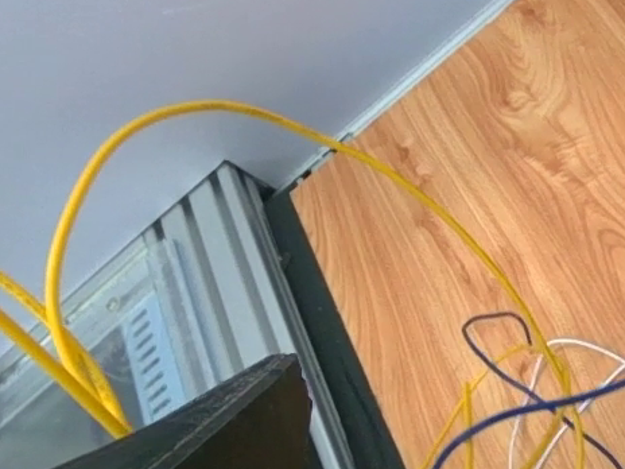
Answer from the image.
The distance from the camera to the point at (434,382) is 48.7 centimetres.
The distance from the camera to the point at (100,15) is 56.0 centimetres.
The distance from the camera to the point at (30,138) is 61.9 centimetres.
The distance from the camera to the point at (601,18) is 50.0 centimetres.
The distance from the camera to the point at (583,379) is 42.5 centimetres.
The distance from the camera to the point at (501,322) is 47.1 centimetres.
